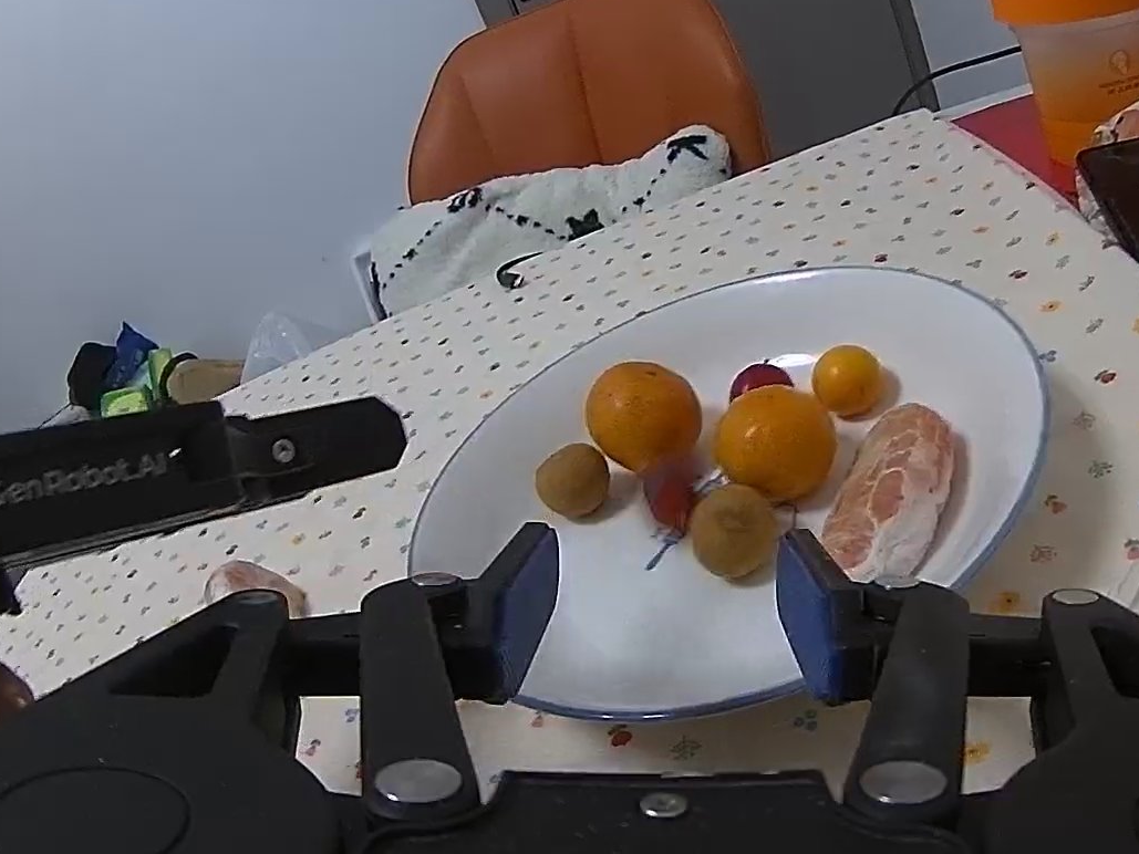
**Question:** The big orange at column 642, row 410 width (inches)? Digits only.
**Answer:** 1.6

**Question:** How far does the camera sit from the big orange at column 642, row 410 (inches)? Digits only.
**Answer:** 11.2

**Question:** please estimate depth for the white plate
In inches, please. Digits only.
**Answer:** 9.1

